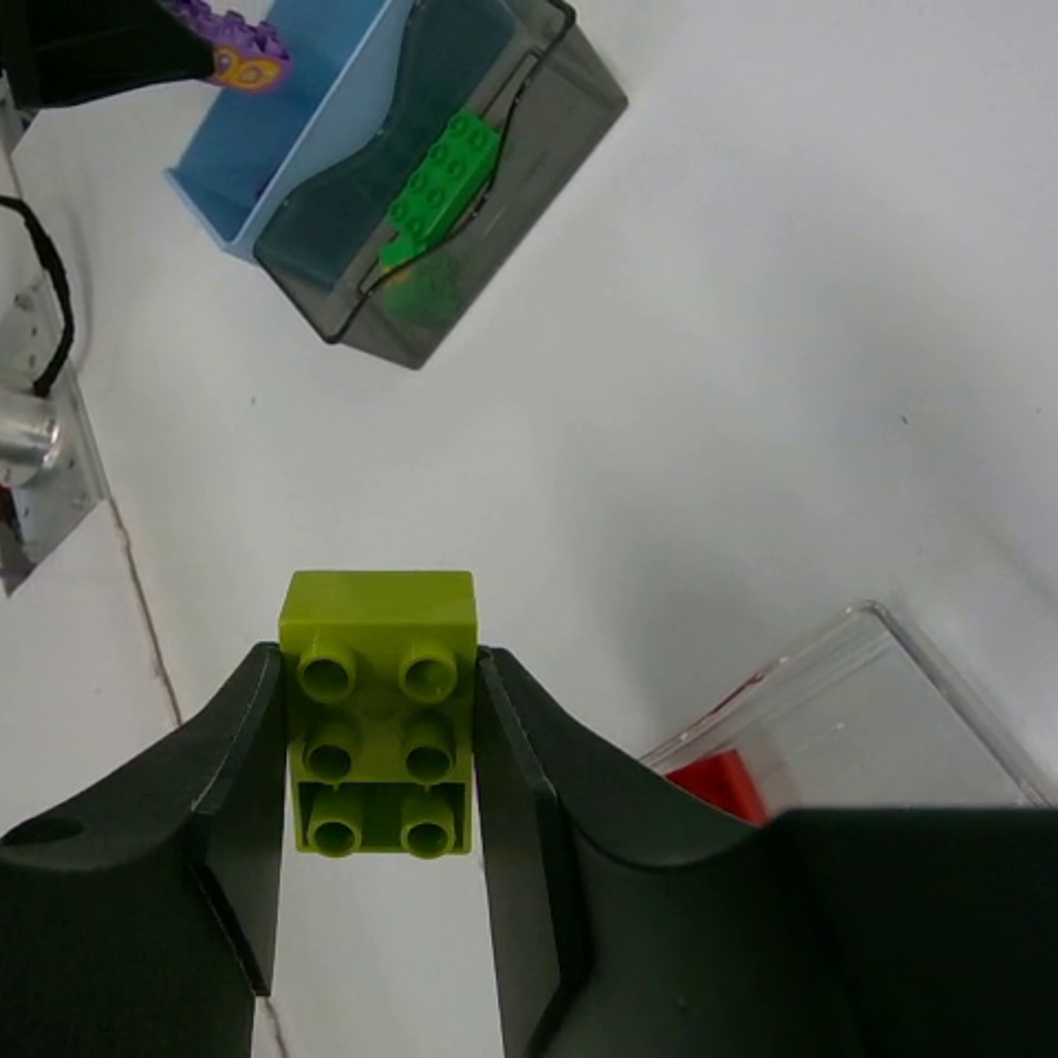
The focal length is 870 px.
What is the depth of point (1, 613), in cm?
62.3
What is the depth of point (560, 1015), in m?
0.077
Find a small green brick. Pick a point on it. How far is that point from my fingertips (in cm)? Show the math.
Where the fingertips would meet: pixel (383, 666), depth ~ 14.9 cm
Small green brick: pixel (375, 644), depth ~ 13.7 cm
Ahead = object depth - fingertip depth = 13.7 - 14.9 = -1.2 cm
Right of the fingertips ~ -0.1 cm
Down from the fingertips ~ -0.5 cm
Distance = sqrt(ahead**2 + right**2 + down**2) = sqrt((-1.2)**2 + (-0.1)**2 + (-0.5)**2) = 1.3 cm
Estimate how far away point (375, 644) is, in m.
0.137
